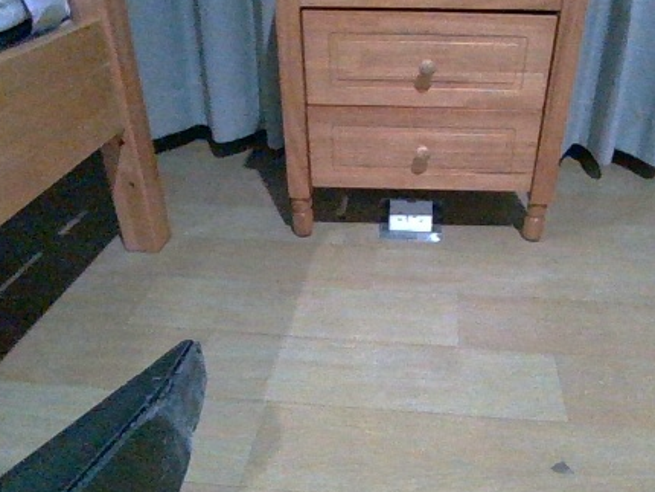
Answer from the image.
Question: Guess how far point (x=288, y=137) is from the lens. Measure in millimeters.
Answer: Its depth is about 992 millimeters.

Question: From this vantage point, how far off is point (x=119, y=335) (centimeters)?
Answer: The camera is 91.5 centimeters from point (x=119, y=335).

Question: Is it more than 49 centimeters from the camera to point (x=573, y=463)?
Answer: yep

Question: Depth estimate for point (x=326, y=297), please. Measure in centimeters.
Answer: Approximately 96.8 centimeters.

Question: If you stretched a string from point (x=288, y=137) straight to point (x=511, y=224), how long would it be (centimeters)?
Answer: 45.0 centimeters or so.

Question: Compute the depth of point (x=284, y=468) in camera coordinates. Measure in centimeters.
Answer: Around 69.6 centimeters.

